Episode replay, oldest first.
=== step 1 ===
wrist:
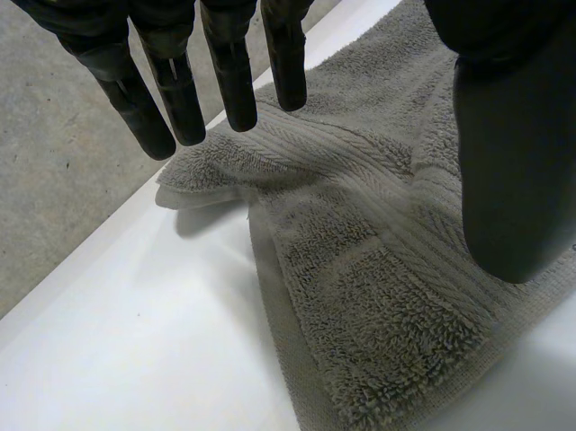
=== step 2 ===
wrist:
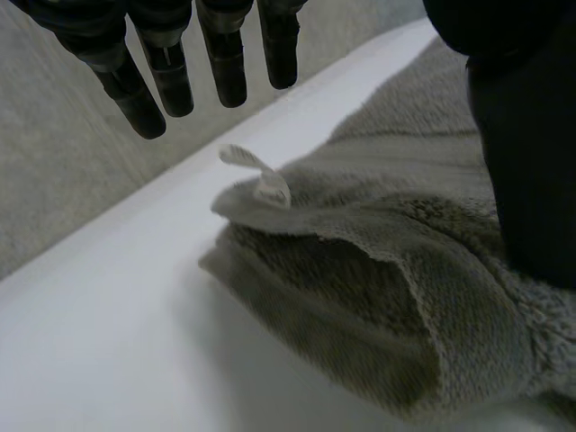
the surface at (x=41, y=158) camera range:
51.6 cm
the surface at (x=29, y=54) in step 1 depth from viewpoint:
49.9 cm
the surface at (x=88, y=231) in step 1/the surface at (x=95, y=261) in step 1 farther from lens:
the surface at (x=88, y=231) in step 1
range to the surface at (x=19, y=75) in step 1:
49.8 cm
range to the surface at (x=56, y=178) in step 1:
54.5 cm
